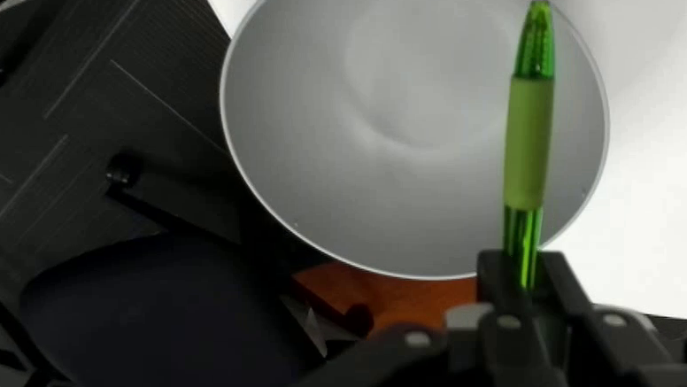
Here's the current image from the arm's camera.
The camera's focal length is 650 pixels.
Operator: How far away does the point at 2,39 sit from the point where this was shot? Answer in millimetres. A rough figure will do.
Robot: 1416 mm
Operator: Guess how far the point at 686,33 is from the lens. Answer in millimetres. A rough figure will do.
Robot: 292 mm
Operator: ok so the point at 381,131 and the point at 262,41, which one is further away from the camera in this shot
Robot: the point at 381,131
Operator: Estimate how far from the lens the point at 40,112 is. Answer in millimetres. A rough figure will do.
Robot: 1526 mm
Operator: What depth would a depth sensor at the camera report for the point at 62,208? Answer in millimetres. A rough figure will do.
Robot: 1720 mm
Operator: How far away from the viewer does the point at 307,181 sit? Answer in millimetres. A rough figure will do.
Robot: 337 mm
